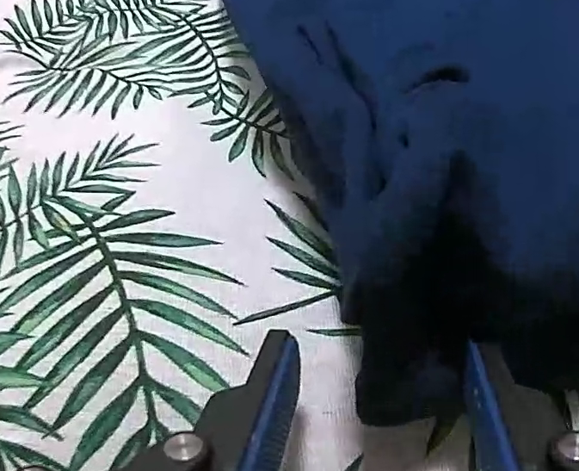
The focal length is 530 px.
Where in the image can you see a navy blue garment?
(545,119)

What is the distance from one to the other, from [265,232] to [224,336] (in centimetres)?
4.8

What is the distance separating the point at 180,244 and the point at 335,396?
0.07 m

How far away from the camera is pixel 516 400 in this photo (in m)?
0.09

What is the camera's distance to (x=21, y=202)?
0.665 ft

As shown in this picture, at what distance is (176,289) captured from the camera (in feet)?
0.54

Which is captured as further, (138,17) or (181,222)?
(138,17)

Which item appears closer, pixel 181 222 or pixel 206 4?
pixel 181 222

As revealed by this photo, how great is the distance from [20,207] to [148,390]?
10.9 centimetres

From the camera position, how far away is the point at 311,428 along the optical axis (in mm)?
140

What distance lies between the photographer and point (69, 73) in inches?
11.13

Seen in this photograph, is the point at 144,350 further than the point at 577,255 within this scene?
Yes

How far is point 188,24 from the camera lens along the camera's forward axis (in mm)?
317

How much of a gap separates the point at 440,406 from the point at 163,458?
0.264 ft

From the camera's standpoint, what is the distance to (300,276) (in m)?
0.17

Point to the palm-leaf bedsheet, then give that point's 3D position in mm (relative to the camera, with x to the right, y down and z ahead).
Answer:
(46, 153), at (-115, -36, 227)

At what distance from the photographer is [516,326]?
0.401ft

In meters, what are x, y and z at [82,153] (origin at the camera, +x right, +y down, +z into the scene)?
(-0.094, -0.035, 0.224)

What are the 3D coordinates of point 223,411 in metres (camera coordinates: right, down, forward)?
(-0.013, 0.032, 0.095)
